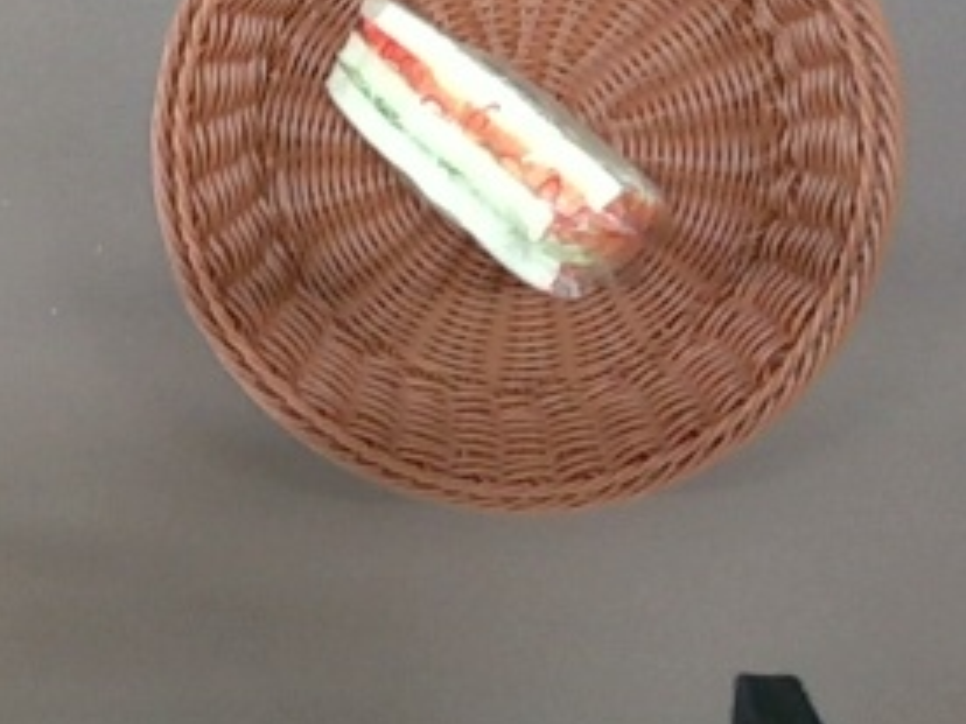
Edge to edge, how wide is the sandwich at pixel (491, 141)? Answer in m. Tell me briefly.
Around 0.053 meters across.
I'd like to know the distance between the basket at pixel (313, 365) and the sandwich at pixel (491, 141). Answer in m. Tell me briefly.
About 0.144 meters apart.
Ranking the sandwich at pixel (491, 141) and the basket at pixel (313, 365) by distance from the camera, which comes out farther? Tell me briefly.
The basket is the farther one.
